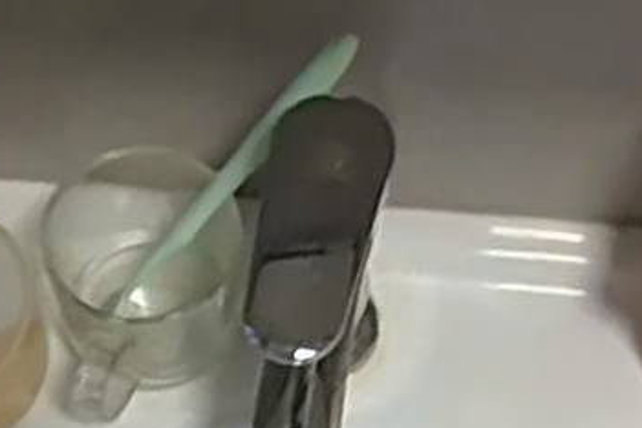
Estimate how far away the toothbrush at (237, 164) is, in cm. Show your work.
Opposite edges: (357, 37), (107, 307)
Physical span across the line of sight ≈ 14.5 cm
Span in pixels = √((357 − 107)² + (307 − 37)²) = 368 px
Focal length ≈ 1330 px
Distance from the camera = focal length × physical span ÷ span in pixels = 1330 × 14.5 ÷ 368 = 52.4 cm
